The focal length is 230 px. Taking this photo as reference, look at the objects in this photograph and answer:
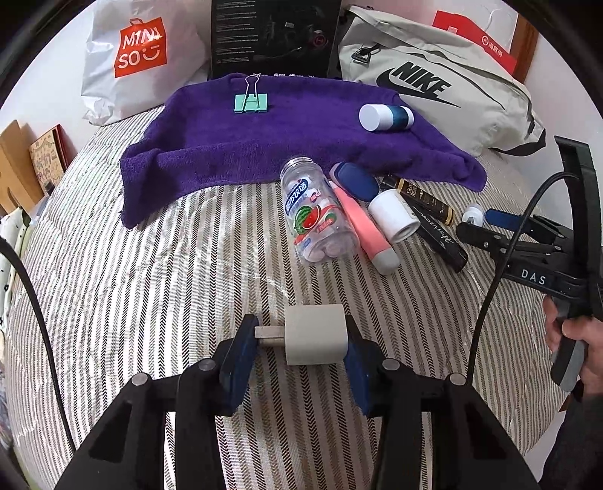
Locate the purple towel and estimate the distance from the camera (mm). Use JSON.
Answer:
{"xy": [302, 143], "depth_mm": 159}

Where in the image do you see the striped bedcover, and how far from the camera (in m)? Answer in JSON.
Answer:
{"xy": [151, 287], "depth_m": 0.130}

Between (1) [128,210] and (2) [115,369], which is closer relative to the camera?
(2) [115,369]

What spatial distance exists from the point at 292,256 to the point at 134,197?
12.2 centimetres

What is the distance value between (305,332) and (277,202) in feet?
0.36

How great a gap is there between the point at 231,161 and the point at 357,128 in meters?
0.18

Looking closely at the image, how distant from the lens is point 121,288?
0.13m

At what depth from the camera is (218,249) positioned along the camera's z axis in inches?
5.79

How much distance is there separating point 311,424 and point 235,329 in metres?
0.07

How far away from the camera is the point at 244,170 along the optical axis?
0.549 ft

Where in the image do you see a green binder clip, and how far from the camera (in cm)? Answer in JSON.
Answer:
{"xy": [251, 103], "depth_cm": 23.7}

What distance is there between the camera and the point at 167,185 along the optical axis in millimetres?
155

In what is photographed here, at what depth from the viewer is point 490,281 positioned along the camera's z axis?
0.15 m

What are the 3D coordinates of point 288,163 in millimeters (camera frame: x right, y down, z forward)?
(-7, -72, 160)

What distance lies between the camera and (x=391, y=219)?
0.489 feet

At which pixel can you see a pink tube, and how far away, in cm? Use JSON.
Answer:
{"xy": [362, 226], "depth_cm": 15.5}

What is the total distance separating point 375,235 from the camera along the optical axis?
15.1 cm

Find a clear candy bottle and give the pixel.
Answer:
(315, 217)

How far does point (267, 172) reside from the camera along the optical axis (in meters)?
0.17

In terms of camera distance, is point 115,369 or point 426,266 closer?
point 115,369

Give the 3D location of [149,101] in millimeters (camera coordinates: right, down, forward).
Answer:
(-240, -258, 247)

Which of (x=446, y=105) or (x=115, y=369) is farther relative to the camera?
(x=446, y=105)

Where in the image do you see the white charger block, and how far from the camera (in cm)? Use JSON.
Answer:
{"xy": [315, 334], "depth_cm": 9.7}
